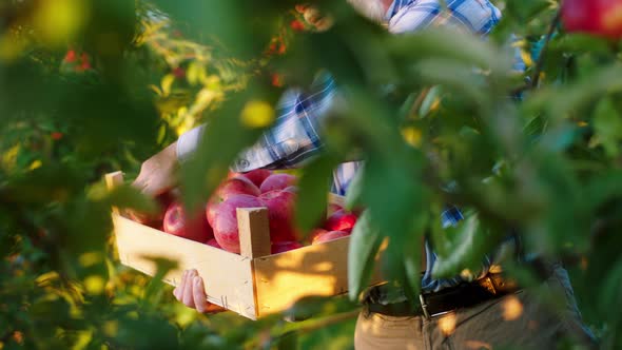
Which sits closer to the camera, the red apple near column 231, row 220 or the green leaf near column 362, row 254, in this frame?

the green leaf

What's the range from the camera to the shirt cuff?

1.70 m

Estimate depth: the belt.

2.11 m

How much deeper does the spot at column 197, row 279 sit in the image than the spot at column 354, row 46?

1.09 m

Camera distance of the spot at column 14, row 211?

1.04 m

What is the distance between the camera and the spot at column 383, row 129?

0.92 m

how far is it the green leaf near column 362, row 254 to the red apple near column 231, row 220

0.78 m

